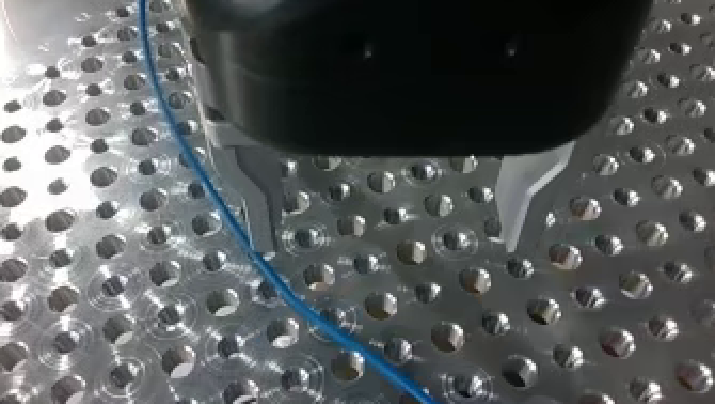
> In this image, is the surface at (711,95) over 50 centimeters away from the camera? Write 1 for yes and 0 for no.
0
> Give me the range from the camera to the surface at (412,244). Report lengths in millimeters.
194 millimeters.
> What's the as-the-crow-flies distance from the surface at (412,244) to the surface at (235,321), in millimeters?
56 millimeters.
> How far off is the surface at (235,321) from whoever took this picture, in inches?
7.1 inches.
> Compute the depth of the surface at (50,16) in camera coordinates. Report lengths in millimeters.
260 millimeters.
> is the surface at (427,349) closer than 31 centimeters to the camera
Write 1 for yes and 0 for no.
1
